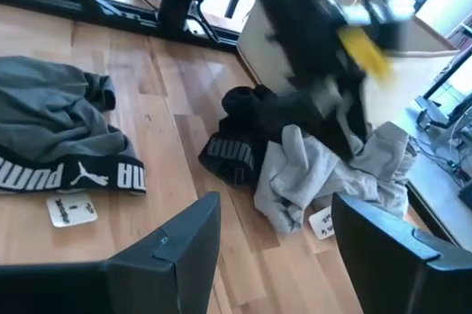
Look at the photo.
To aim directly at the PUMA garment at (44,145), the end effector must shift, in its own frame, down.
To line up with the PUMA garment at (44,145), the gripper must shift left.
